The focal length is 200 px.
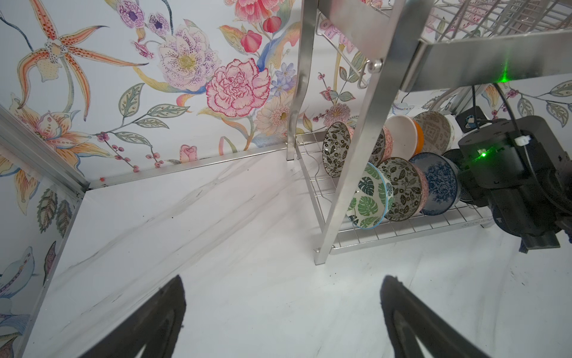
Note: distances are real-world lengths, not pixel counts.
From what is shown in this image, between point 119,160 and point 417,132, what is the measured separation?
0.702 m

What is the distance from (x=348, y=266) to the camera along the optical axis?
0.383 meters

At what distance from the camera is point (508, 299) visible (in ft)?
1.160

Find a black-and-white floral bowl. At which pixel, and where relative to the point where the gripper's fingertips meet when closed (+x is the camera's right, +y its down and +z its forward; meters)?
(402, 189), offset (0.222, -0.025, 0.280)

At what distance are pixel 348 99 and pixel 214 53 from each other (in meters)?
0.380

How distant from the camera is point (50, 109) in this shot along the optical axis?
395 mm

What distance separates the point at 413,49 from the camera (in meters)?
0.124

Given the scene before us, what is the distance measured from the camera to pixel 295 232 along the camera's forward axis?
422mm

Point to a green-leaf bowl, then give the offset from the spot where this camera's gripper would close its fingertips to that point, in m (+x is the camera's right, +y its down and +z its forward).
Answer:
[367, 201], offset (0.166, -0.001, 0.300)

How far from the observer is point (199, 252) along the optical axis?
39.6 cm

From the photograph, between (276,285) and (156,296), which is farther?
(276,285)

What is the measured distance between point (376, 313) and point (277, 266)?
0.183 meters

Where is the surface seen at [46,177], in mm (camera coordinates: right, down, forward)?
(-531, 8, 449)

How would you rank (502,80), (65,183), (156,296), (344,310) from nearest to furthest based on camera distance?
(156,296) → (502,80) → (344,310) → (65,183)

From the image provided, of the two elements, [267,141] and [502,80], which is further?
[267,141]

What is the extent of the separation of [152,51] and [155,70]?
0.034m

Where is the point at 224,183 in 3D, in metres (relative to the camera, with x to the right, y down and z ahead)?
(-0.146, 0.020, 0.500)

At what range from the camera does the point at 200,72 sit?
43.3 cm

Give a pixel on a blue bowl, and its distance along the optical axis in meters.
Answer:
(440,182), 0.415 meters

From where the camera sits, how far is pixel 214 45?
1.335 feet
